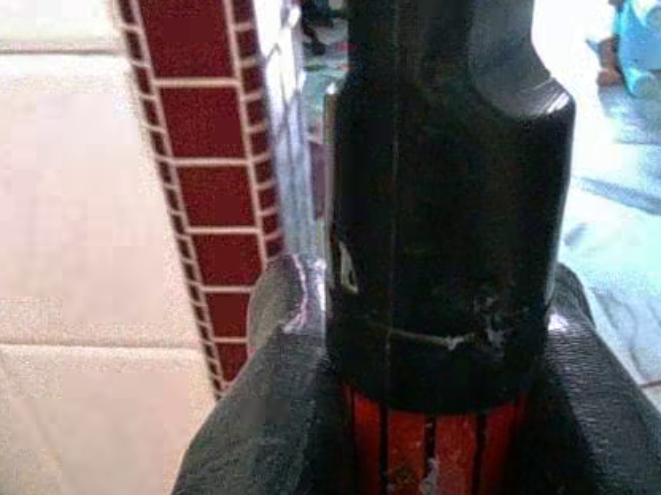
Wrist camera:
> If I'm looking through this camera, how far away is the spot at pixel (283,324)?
3.0 in
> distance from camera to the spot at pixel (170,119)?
14.4 in
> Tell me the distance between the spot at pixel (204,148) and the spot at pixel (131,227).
3.4 in
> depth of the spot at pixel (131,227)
16.7 in
